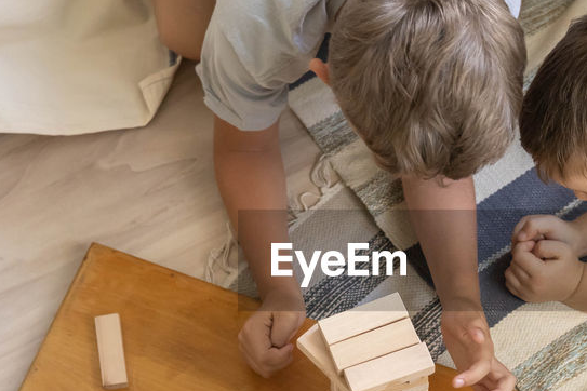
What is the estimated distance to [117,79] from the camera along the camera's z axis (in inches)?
50.7

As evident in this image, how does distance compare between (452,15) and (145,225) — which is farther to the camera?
(145,225)

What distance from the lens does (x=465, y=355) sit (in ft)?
3.40

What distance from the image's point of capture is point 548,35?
1.28 m

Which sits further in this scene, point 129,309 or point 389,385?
point 129,309

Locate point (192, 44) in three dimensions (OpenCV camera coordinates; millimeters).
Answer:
(-109, -167, 1262)

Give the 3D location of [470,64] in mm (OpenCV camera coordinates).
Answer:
(127, -95, 785)

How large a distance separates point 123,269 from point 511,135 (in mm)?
501

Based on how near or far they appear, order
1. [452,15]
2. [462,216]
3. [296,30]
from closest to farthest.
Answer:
[452,15] < [296,30] < [462,216]

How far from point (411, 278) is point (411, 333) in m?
0.34

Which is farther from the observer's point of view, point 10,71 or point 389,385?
point 10,71

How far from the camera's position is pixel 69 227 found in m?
1.24

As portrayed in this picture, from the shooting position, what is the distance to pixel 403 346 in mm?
822

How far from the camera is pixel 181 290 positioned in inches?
45.8

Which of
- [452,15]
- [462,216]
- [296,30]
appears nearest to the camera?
[452,15]

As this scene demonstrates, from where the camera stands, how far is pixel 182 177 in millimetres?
1259

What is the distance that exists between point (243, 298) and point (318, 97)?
0.26 meters

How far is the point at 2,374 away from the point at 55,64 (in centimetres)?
35

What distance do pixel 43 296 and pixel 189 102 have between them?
0.92 ft

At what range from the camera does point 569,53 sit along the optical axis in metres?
0.87

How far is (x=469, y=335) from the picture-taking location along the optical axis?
3.36 ft

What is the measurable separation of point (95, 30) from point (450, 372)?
1.85 feet

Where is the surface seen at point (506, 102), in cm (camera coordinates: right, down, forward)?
(16, -7, 81)
